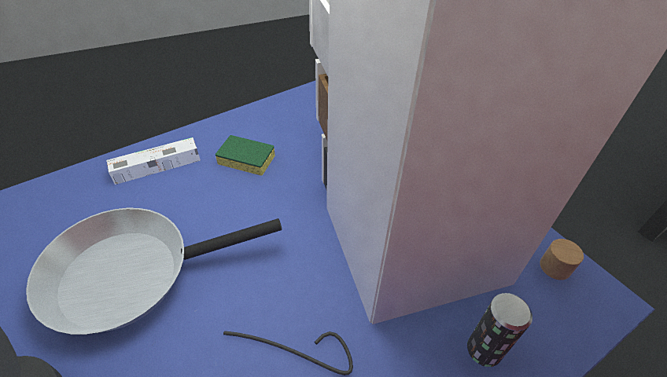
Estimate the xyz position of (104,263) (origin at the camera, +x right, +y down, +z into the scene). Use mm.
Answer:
(-401, 131, 738)

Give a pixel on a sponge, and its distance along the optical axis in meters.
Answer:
(245, 155), 0.895 meters

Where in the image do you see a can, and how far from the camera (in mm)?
[499, 329], 550 mm

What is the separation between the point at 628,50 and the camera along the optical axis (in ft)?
1.286

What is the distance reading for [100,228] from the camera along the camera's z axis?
76.6cm

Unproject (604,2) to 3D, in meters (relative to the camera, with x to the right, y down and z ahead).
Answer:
(0.220, -0.151, 0.343)

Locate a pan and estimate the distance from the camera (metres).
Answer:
[115,269], 0.731 metres

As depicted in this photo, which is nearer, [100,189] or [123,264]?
[123,264]

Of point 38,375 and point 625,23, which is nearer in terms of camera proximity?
point 625,23

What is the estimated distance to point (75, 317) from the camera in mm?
669

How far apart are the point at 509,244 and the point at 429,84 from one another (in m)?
0.357

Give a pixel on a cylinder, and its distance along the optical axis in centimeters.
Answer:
[561, 259], 70.7 centimeters

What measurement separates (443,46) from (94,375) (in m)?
0.645

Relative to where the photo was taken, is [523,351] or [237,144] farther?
[237,144]

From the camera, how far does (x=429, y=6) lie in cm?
30.3

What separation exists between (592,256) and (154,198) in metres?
1.544

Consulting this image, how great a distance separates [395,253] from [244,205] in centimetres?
40.2

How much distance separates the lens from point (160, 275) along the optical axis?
724 millimetres

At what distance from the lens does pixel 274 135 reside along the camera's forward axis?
988 millimetres

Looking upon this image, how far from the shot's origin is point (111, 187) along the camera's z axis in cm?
86.6

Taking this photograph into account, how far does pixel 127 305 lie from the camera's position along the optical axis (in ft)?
2.246
